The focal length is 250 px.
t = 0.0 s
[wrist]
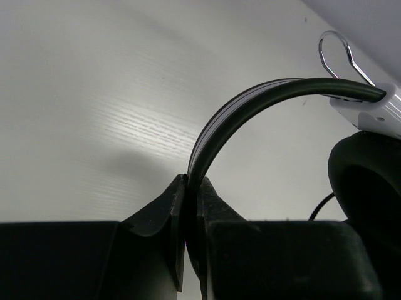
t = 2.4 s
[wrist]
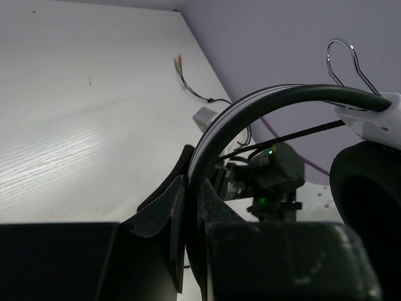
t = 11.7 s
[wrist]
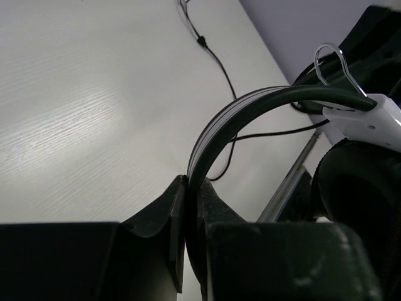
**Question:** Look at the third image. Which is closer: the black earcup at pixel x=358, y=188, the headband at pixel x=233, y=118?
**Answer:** the headband

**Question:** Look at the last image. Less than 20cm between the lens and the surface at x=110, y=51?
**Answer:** no

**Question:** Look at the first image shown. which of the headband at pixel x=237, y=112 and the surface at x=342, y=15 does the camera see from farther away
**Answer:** the surface at x=342, y=15

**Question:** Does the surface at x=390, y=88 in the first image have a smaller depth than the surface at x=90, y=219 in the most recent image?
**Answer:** yes

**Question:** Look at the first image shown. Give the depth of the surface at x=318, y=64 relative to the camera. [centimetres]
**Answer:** 46.7cm

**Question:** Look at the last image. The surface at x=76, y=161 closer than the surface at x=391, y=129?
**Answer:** no

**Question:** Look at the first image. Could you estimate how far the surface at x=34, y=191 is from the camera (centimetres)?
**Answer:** 23.6cm

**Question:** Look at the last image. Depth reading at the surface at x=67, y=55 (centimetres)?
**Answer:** 35.8cm

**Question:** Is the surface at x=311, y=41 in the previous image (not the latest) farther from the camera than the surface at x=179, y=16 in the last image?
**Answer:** yes

